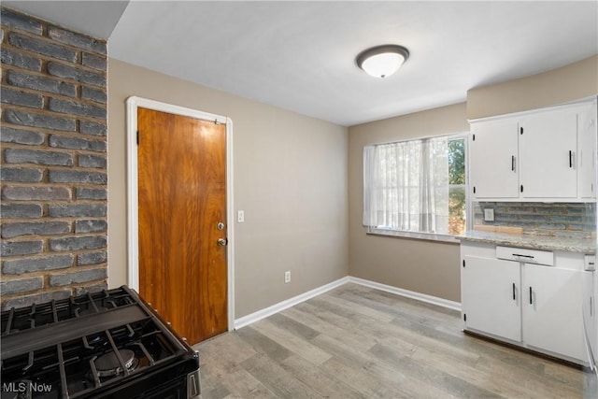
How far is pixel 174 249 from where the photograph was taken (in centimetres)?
244

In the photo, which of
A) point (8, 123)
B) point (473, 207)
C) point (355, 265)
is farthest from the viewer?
point (355, 265)

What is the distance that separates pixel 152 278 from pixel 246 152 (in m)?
1.50

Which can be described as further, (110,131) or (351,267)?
(351,267)

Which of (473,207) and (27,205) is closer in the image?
(27,205)

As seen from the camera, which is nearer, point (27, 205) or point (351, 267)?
point (27, 205)

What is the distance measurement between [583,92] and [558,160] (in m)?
0.56

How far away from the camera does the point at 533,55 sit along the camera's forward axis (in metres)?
2.13

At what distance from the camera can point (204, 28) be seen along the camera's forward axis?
1778mm

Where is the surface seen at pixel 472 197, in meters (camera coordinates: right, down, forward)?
(1.85, -0.02, 2.96)

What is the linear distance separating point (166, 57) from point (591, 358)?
113 inches

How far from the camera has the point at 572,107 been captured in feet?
7.57

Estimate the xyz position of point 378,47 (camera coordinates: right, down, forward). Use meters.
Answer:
(0.57, -1.09, 1.99)

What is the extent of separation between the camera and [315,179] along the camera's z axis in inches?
152

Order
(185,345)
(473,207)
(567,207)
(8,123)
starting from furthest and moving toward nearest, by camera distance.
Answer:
(473,207) > (567,207) > (8,123) > (185,345)

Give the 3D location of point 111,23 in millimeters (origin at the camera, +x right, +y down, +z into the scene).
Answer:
(-905, -848, 1341)

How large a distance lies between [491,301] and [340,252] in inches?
82.9

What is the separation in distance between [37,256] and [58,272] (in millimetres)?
110

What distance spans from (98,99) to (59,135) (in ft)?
0.84

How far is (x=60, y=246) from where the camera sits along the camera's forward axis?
4.30ft

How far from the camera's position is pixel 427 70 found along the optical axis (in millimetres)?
2375

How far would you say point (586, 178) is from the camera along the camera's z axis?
7.45 ft

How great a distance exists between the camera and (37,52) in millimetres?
1268
